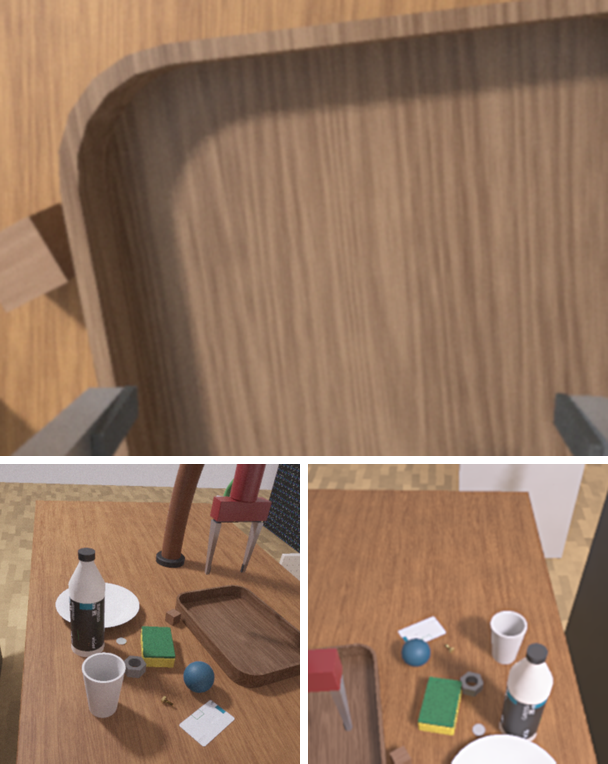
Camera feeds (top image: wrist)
**Along the viewing direction, how far away is the tray at x=423, y=267?**
Around 24.9 centimetres.

**Along the viewing direction, how far away is the block at x=27, y=259?**
Around 23.6 centimetres.

**Along the viewing direction, how far away is the spot at x=123, y=196?**
Around 25.2 centimetres.

**Along the viewing direction, how far away is the spot at x=524, y=178?**
Around 24.0 centimetres.

**Along the viewing direction, how far away is the spot at x=0, y=181?**
Around 25.7 centimetres.

**Along the viewing direction, how far away is the spot at x=338, y=90?**
Around 23.8 centimetres.

**How far is the spot at x=542, y=78 from me, looking through this camera?**
Around 23.2 centimetres.

